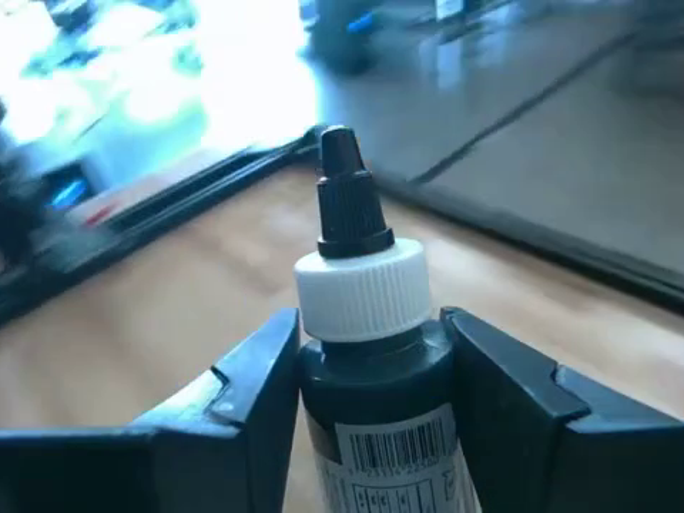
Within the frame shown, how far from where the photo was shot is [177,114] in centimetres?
281.9

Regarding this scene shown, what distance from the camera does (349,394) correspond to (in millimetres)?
87

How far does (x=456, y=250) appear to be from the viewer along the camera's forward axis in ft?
1.67

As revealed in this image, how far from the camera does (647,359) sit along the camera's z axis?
37.1cm

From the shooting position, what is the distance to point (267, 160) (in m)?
0.70

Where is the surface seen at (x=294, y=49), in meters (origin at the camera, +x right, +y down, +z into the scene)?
(-0.376, -1.629, 3.632)

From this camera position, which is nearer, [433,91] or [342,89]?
[433,91]

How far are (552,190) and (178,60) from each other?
255.6cm

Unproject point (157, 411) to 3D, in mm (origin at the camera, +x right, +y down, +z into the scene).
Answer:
(-25, 21, 63)

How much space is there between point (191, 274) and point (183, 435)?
51.2 centimetres

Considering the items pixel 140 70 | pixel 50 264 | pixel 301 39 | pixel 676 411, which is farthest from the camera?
pixel 301 39

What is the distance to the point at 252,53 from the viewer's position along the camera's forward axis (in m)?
3.48

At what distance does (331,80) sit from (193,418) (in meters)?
3.89

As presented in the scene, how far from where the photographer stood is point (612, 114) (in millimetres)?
2649

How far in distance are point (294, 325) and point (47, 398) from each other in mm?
424

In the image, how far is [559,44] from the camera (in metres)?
3.30

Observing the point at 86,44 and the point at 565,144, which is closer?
the point at 565,144

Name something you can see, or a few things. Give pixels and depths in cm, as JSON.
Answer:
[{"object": "dark bottle", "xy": [372, 378], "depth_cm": 8.7}]
